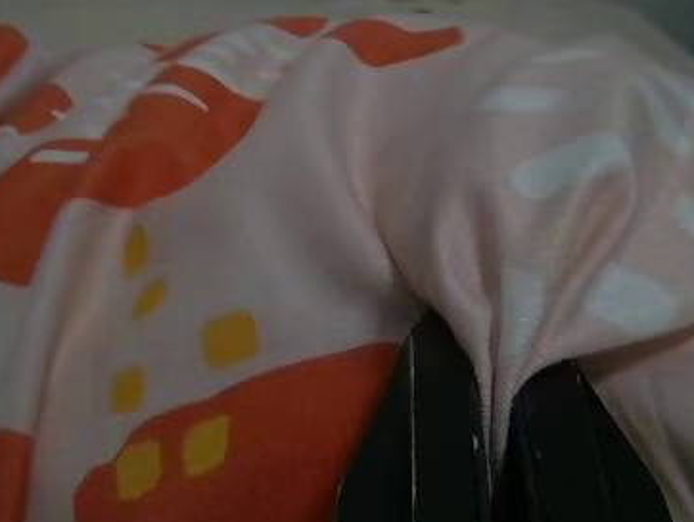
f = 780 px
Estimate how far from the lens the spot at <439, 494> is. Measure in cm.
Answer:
7.4 centimetres
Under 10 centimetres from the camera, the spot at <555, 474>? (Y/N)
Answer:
Y
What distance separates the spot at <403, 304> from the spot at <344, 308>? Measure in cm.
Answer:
1.0 centimetres
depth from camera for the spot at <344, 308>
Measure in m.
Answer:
0.113 metres
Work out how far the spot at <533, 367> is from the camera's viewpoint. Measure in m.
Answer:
0.086 metres
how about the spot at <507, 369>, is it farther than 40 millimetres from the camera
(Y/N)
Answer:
Y
